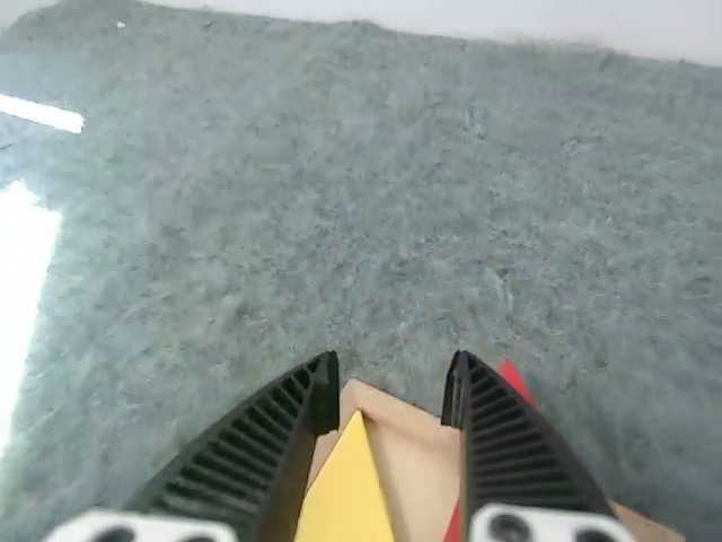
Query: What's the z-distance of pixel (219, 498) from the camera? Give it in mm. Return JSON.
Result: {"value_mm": 82}
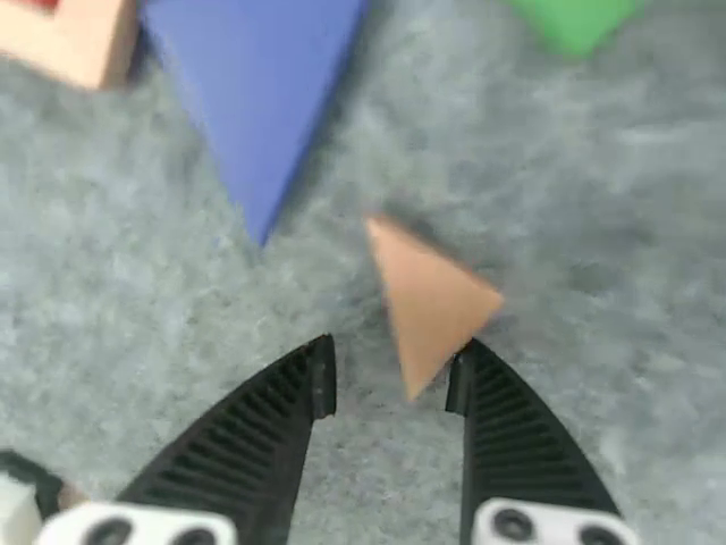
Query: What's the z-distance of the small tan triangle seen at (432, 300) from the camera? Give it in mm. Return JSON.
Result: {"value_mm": 116}
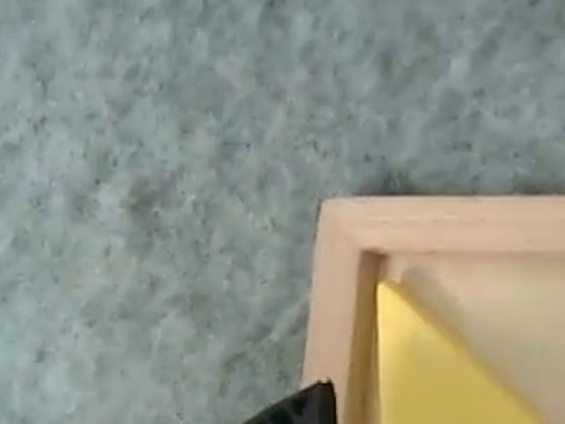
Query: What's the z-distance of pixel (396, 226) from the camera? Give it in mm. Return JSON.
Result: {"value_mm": 133}
